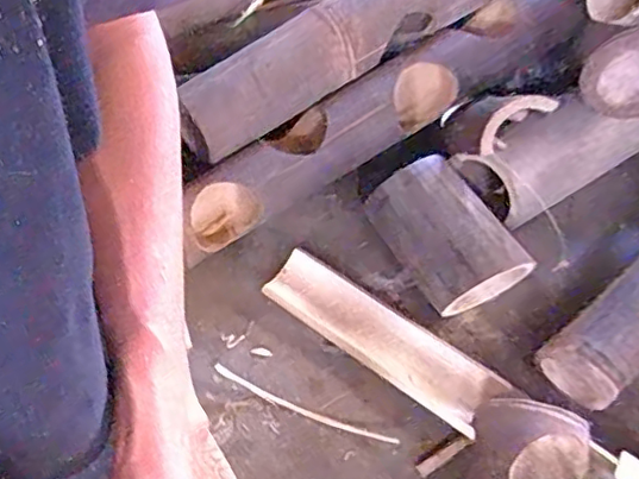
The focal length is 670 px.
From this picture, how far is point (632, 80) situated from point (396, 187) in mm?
210

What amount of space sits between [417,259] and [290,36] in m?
0.235

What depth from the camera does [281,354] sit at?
59.6 cm

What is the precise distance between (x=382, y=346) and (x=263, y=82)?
259 mm

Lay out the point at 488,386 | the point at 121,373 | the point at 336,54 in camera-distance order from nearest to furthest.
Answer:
the point at 121,373
the point at 488,386
the point at 336,54

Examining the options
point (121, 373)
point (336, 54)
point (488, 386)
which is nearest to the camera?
point (121, 373)

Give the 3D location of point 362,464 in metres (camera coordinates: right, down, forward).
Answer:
(0.030, 0.187, 0.560)

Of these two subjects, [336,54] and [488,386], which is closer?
[488,386]

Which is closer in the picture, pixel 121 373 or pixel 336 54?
pixel 121 373

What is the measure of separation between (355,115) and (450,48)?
0.363ft

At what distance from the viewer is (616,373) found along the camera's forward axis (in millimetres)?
575

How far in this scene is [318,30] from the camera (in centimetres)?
65.6

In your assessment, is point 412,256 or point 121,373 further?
point 412,256

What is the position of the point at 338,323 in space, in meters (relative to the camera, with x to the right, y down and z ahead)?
(0.011, 0.078, 0.615)

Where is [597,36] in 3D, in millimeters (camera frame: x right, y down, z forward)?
(230, -174, 679)

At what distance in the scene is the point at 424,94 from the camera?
2.414 ft

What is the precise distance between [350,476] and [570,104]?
0.399 m

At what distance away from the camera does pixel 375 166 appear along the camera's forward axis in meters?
0.655

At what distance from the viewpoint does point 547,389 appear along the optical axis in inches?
24.95

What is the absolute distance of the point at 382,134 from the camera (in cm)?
65.5

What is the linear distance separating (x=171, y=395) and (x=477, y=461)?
318 mm

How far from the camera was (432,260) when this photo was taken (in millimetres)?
616

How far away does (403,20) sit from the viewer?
0.692 m
